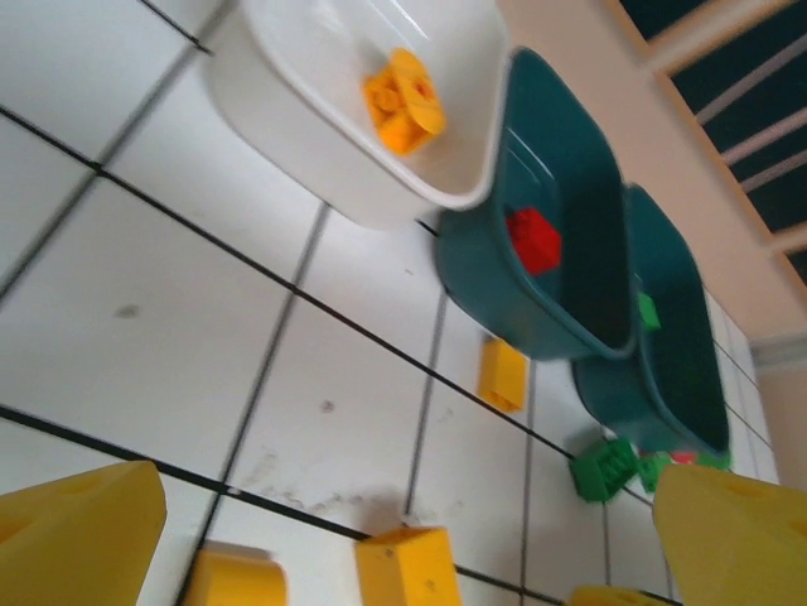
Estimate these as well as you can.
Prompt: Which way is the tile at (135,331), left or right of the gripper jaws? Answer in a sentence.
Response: In this image, the tile at (135,331) sits on the gripper's left.

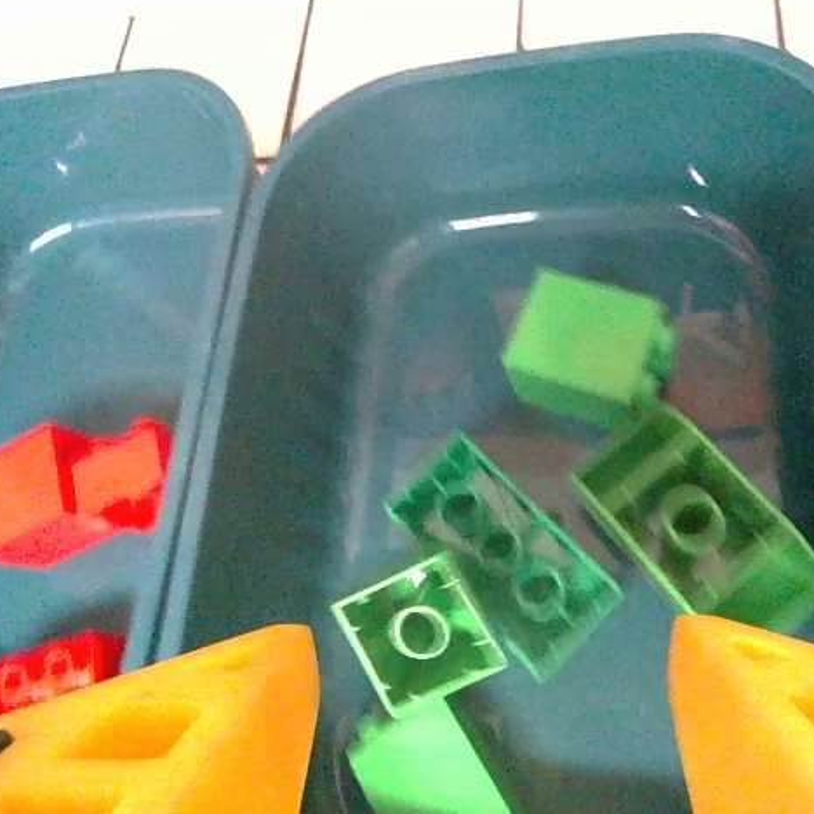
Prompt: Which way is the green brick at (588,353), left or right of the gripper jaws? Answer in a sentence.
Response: In this image, the green brick at (588,353) sits on the gripper's right.

